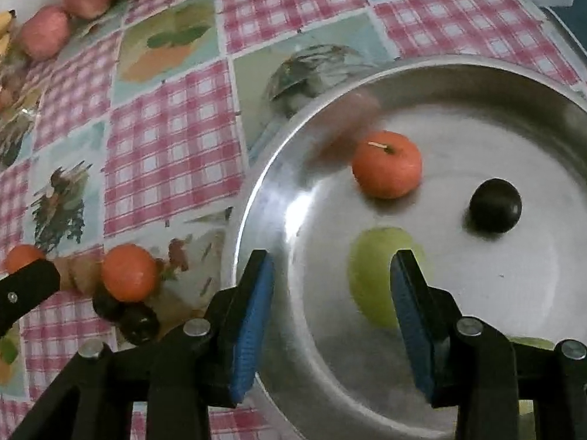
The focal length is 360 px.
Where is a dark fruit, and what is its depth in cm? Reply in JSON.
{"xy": [494, 203], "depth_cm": 16.3}
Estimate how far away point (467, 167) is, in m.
0.196
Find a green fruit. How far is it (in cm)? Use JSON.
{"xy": [374, 247], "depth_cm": 17.1}
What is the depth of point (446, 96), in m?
0.202
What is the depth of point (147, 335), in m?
0.176
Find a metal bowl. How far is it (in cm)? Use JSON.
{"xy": [582, 268], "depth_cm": 15.6}
